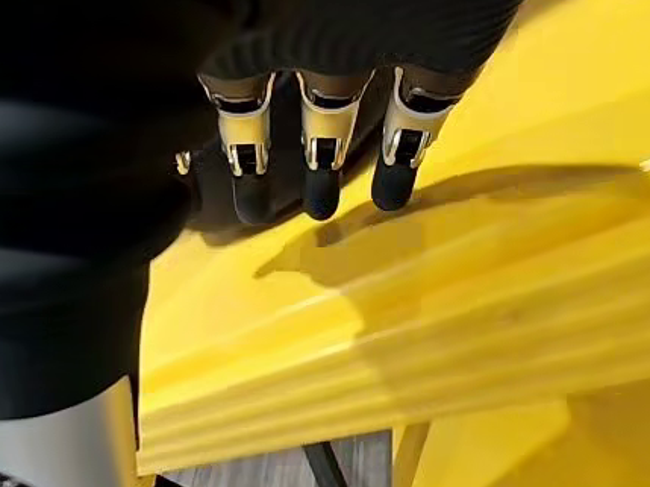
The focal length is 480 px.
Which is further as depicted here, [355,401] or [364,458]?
[364,458]

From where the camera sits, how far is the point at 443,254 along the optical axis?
0.461ft

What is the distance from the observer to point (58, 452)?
6.7 centimetres

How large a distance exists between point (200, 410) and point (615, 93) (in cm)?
17.2

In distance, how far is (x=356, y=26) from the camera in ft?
0.265

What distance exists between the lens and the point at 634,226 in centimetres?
11.1

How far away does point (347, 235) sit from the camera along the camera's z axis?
0.583 ft

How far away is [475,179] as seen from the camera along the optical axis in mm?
153

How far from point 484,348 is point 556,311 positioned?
22mm

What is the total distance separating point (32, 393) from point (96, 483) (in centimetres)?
2.3

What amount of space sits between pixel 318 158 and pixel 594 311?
0.088 metres

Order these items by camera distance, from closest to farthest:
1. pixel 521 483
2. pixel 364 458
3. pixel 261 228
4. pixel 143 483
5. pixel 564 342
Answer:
pixel 564 342
pixel 261 228
pixel 143 483
pixel 521 483
pixel 364 458

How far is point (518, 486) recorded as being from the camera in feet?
1.454

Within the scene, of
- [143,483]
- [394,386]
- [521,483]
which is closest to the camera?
[394,386]

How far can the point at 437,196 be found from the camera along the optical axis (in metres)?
0.159

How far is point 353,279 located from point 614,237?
0.242 feet

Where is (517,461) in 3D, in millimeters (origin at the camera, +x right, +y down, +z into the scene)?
(190, 215, 459)

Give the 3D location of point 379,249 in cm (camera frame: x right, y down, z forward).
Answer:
(1.8, 0.2, 16.0)

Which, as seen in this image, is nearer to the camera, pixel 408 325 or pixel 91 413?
pixel 91 413

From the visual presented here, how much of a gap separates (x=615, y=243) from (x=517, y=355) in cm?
3.9

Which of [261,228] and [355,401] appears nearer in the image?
[355,401]

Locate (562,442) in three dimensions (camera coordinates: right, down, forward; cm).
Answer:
(22.7, 19.0, 44.8)

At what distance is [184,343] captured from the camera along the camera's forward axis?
20.4 centimetres
